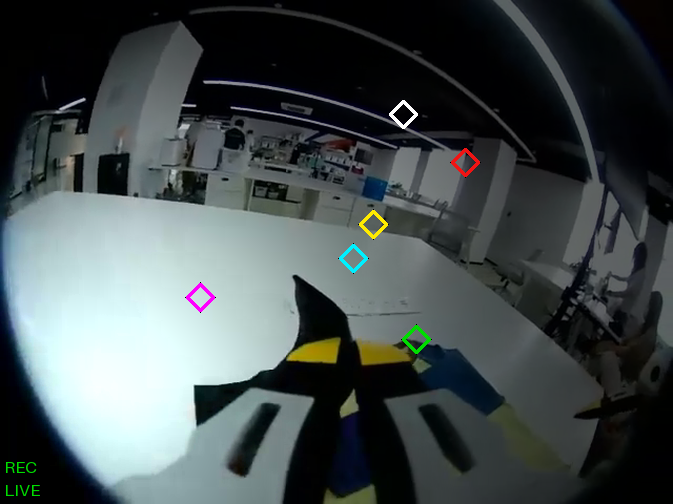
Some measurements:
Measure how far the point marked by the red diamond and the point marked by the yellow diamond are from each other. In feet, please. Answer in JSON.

{"answer_ft": 11.5}

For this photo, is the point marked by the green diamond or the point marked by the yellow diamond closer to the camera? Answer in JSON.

{"answer": "point marked by the green diamond"}

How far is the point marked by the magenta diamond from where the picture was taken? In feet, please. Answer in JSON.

{"answer_ft": 1.1}

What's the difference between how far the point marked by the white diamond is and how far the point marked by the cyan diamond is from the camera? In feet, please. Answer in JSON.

{"answer_ft": 11.3}

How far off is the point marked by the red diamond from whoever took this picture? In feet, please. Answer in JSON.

{"answer_ft": 14.3}

